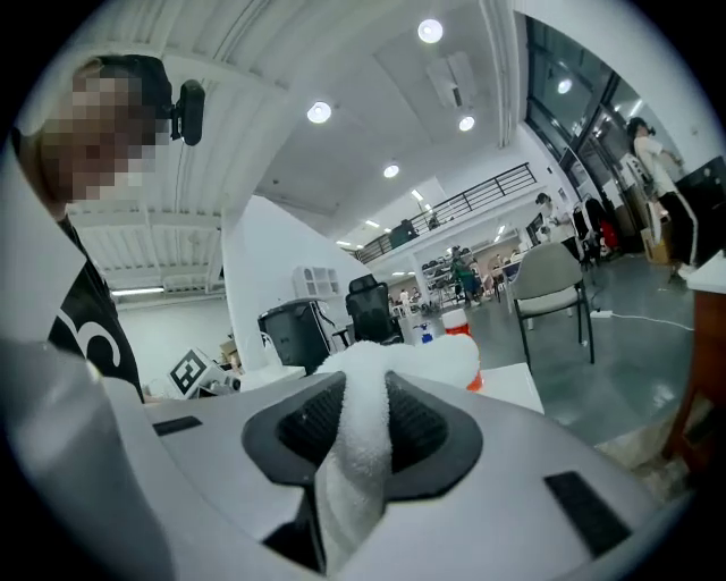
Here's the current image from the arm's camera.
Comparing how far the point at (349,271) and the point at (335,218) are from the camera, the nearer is the point at (349,271).
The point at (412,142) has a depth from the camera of 4.57 meters.
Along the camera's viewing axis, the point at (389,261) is 6.94 meters out.
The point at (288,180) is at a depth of 4.72 meters.
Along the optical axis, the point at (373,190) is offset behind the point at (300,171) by 1.69 meters.
